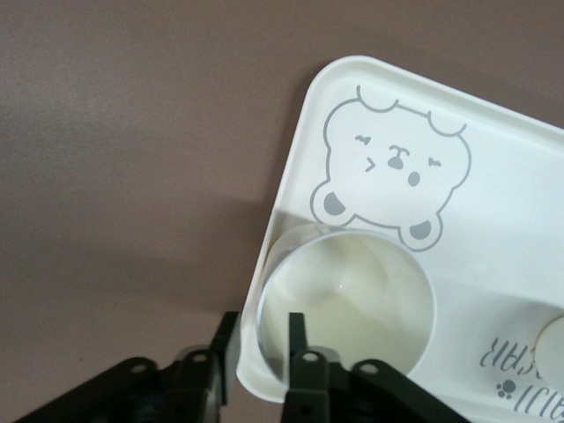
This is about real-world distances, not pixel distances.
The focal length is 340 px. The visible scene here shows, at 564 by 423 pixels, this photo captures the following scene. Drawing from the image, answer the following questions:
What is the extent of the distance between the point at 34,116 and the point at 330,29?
18.0cm

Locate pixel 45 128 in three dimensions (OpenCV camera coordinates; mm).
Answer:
(-138, -50, 194)

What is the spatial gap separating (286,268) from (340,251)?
0.117 ft

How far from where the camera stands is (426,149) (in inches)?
8.70

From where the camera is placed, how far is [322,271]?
0.718 feet

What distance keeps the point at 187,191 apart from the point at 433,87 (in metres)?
0.165

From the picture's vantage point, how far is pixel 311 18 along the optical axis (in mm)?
205

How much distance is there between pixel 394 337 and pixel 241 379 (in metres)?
0.103

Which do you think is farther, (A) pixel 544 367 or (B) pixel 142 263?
(A) pixel 544 367

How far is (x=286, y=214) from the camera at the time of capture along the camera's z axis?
21.4 cm

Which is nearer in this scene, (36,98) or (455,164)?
(36,98)

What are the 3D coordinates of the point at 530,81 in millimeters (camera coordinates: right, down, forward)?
(165, -90, 228)

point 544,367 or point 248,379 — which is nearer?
point 248,379

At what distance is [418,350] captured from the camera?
15.1 cm

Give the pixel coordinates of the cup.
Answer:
[352,300]

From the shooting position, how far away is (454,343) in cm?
24.1

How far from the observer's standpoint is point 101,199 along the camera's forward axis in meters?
0.203

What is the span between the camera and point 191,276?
0.215 m
